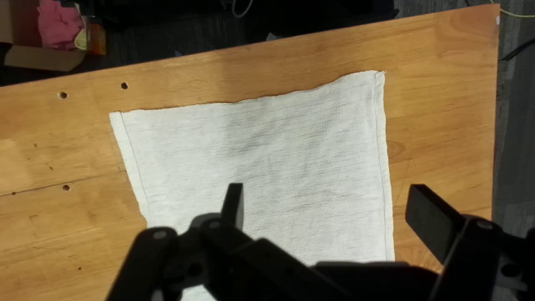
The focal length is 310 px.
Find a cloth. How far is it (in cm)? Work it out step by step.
Location: (294, 143)
Opposite edges: (130, 180), (388, 165)
Span in pixels = sqrt((388 - 130)**2 + (180 - 165)**2) = 258 px
Physical span ~ 40.2 cm
Distance = focal length * physical span / span in pixels = 310 * 40.2 / 258 = 48.3 cm
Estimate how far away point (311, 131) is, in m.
0.468
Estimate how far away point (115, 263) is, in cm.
48.3
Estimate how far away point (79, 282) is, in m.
0.483
